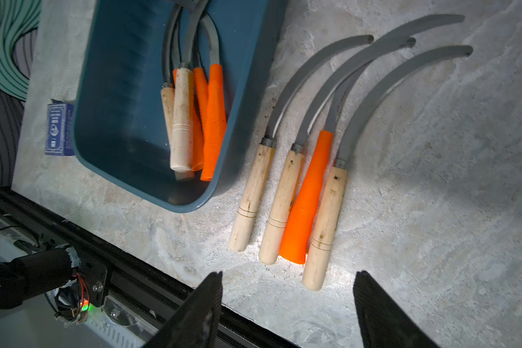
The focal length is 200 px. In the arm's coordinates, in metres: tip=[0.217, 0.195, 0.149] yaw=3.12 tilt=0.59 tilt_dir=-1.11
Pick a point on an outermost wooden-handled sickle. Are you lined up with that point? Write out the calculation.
Outermost wooden-handled sickle: at (332, 199)
Spot straight below the gripper: (318, 227)
Offset right in the picture: about 0.014 m
Offset up in the picture: about 0.029 m
Picture right, in the arm's axes = (cos(yaw), sin(yaw)) = (cos(3.12), sin(3.12)) = (-1.000, 0.022)
Picture up, in the arm's axes = (-sin(yaw), cos(yaw)) = (-0.022, -1.000)
Move = offset right * picture right + offset up * picture up = 0.014 * (-1.000, 0.022) + 0.029 * (-0.022, -1.000) = (-0.015, -0.029) m
Target = tip + move = (0.217, 0.195) + (-0.015, -0.029) = (0.202, 0.166) m
Distance to move = sqrt((-0.015)^2 + (-0.029)^2) = 0.033 m
Lined up (within 0.02 m)? 0.033 >= 0.02, so no
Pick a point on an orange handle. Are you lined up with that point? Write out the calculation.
Orange handle: at (305, 207)
Spot straight below the gripper: (318, 227)
Offset right in the picture: about -0.015 m
Offset up in the picture: about 0.019 m
Picture right, in the arm's axes = (cos(yaw), sin(yaw)) = (cos(3.12), sin(3.12)) = (-1.000, 0.022)
Picture up, in the arm's axes = (-sin(yaw), cos(yaw)) = (-0.022, -1.000)
Move = offset right * picture right + offset up * picture up = -0.015 * (-1.000, 0.022) + 0.019 * (-0.022, -1.000) = (0.015, -0.019) m
Target = tip + move = (0.217, 0.195) + (0.015, -0.019) = (0.232, 0.176) m
Distance to move = sqrt(0.015^2 + (-0.019)^2) = 0.024 m
Lined up (within 0.02 m)? 0.024 >= 0.02, so no
